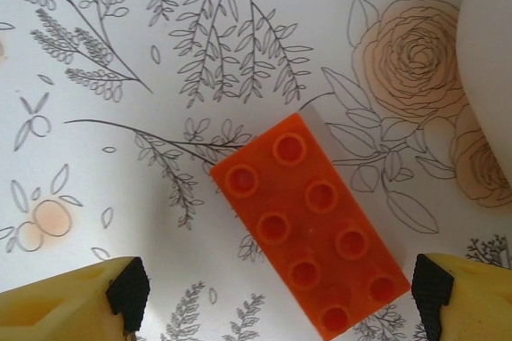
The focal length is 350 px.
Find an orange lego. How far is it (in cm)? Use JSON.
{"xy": [283, 187], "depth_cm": 10.1}
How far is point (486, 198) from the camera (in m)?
0.111
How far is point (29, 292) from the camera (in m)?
0.070
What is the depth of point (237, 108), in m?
0.110
